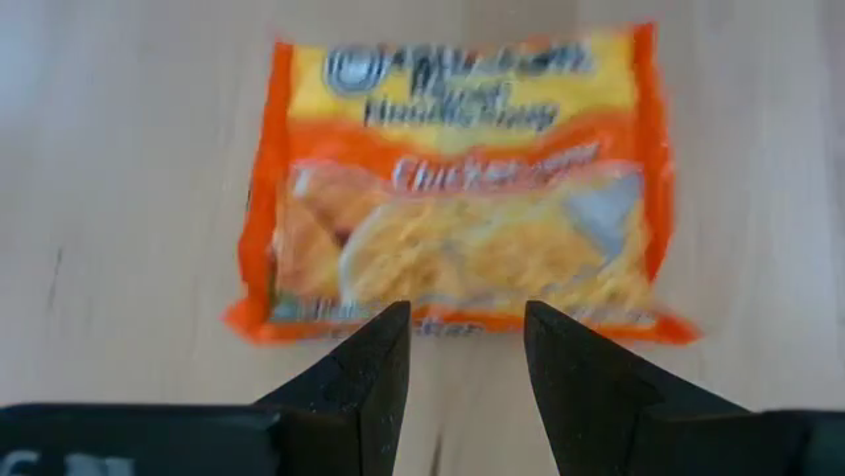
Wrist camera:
Please say distance from gripper finger tip until the orange Maruchan noodle packet. Answer: Approx. 0.052 meters.
